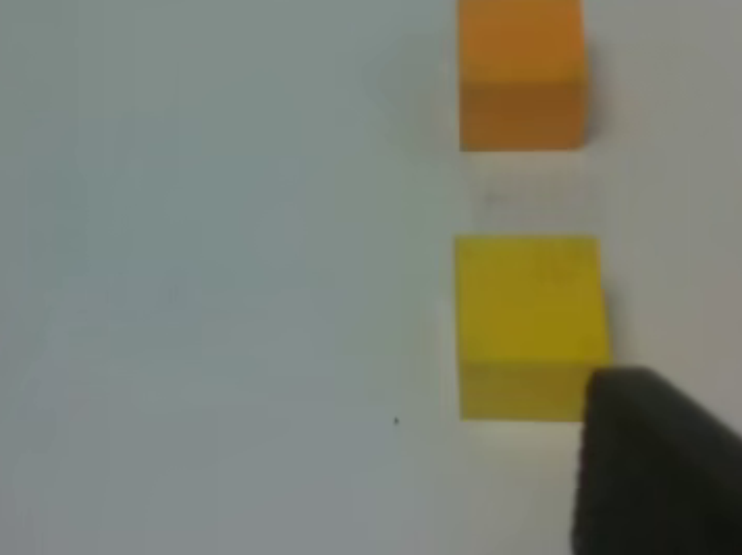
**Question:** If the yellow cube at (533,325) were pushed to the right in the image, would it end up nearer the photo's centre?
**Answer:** no

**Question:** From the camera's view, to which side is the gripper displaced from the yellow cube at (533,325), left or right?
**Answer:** left

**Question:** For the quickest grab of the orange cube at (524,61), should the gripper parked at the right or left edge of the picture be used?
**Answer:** right

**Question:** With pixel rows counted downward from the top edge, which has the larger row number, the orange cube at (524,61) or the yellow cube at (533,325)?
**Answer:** the yellow cube

